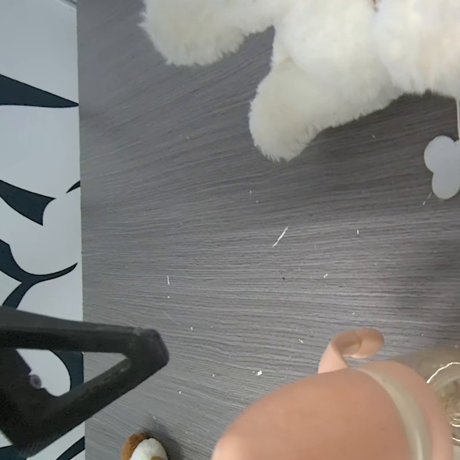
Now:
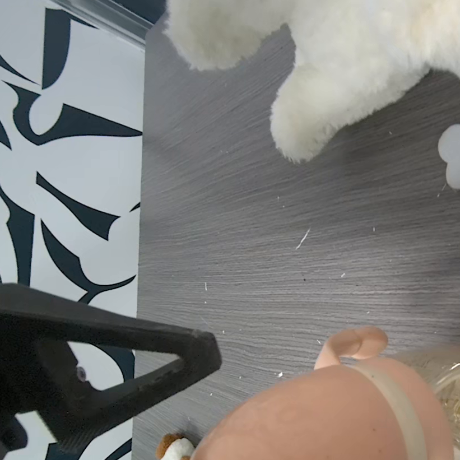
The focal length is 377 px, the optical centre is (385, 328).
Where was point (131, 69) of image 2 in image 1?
[60, 30]
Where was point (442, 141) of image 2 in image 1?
[428, 151]
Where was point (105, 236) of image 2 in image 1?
[38, 220]
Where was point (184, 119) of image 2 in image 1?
[132, 95]
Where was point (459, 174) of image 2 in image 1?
[445, 185]
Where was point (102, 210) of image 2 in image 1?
[33, 191]
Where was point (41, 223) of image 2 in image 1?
out of view
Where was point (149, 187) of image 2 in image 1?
[92, 168]
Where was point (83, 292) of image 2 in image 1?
[16, 283]
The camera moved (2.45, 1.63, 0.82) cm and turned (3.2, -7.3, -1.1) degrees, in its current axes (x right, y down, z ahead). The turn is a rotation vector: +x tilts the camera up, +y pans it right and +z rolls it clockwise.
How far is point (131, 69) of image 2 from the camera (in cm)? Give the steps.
Match in image 1: (60, 30)
Lens distortion: small, but non-square pixels can throw off triangulation
Estimated depth ~ 64.8 cm
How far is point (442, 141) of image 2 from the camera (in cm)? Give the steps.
Match in image 1: (428, 151)
Lens distortion: small, but non-square pixels can throw off triangulation
Estimated depth ~ 23.2 cm
